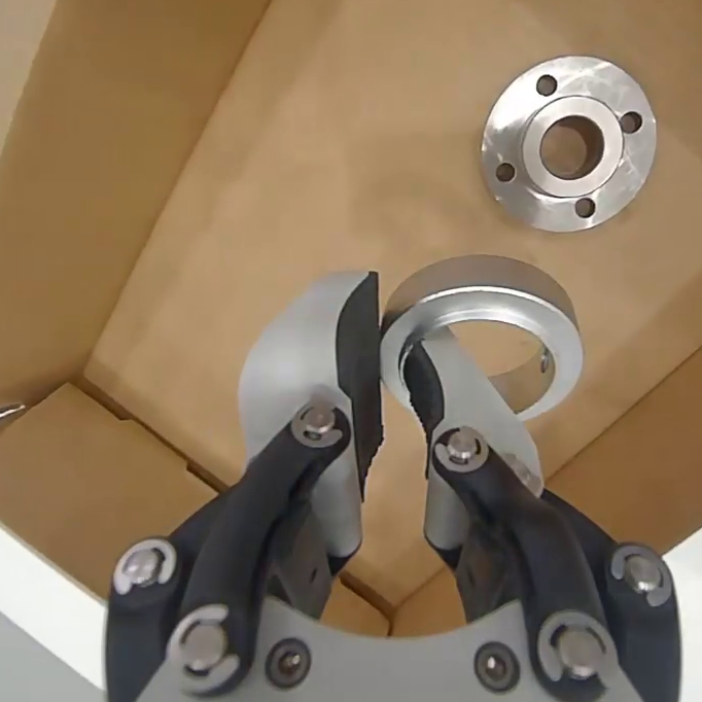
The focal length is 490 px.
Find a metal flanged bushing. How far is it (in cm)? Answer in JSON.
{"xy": [599, 108], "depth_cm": 14.4}
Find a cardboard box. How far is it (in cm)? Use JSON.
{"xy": [219, 25], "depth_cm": 16.5}
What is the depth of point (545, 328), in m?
0.109
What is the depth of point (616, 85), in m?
0.153
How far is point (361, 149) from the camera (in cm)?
18.3
